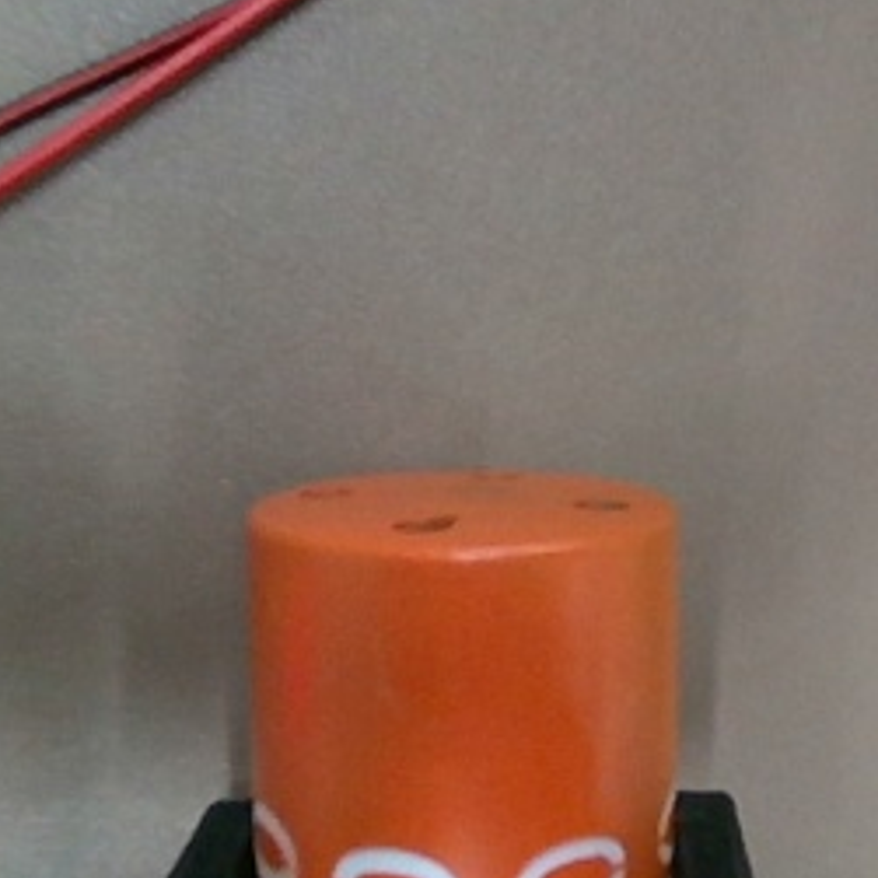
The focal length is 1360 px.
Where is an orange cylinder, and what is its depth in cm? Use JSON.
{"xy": [463, 631], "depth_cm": 12.4}
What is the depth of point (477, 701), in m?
0.124
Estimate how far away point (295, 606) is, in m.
0.130
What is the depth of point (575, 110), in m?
0.167
